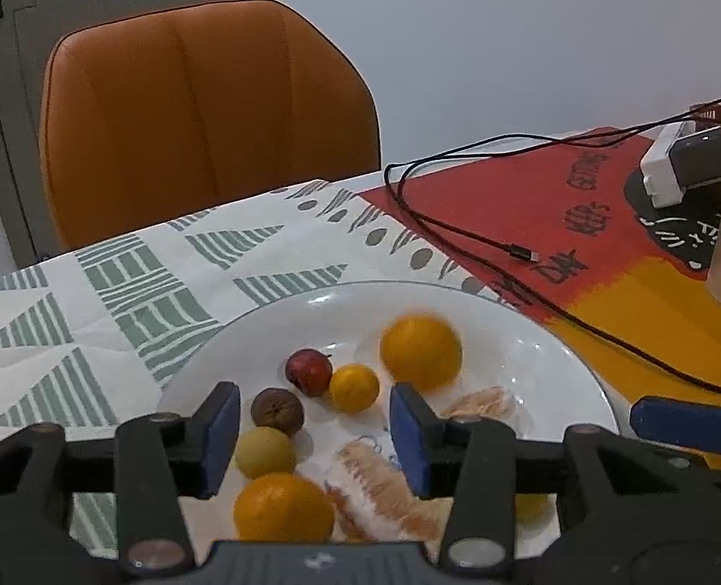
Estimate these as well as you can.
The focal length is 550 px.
Out of the blurry orange @ (421, 350) and the point at (433, 149), closest to the camera is the blurry orange @ (421, 350).
The white plate @ (559, 355) has a depth from the camera of 260 millimetres.
From the look of it, the point at (543, 172) is 548 millimetres from the camera.
